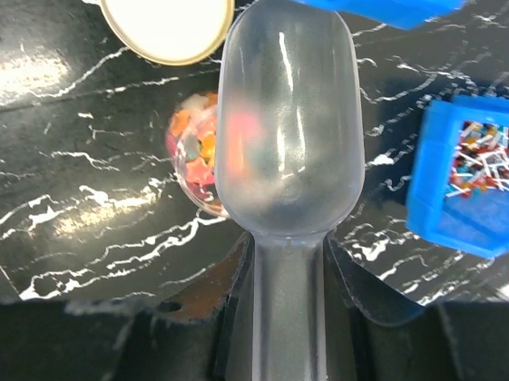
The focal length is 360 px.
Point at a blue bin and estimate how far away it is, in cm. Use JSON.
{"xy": [491, 224], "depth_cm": 42.4}
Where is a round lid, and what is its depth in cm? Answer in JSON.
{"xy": [172, 16], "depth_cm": 24.4}
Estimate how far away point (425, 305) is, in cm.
58.1
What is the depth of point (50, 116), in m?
0.235
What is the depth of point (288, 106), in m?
0.118
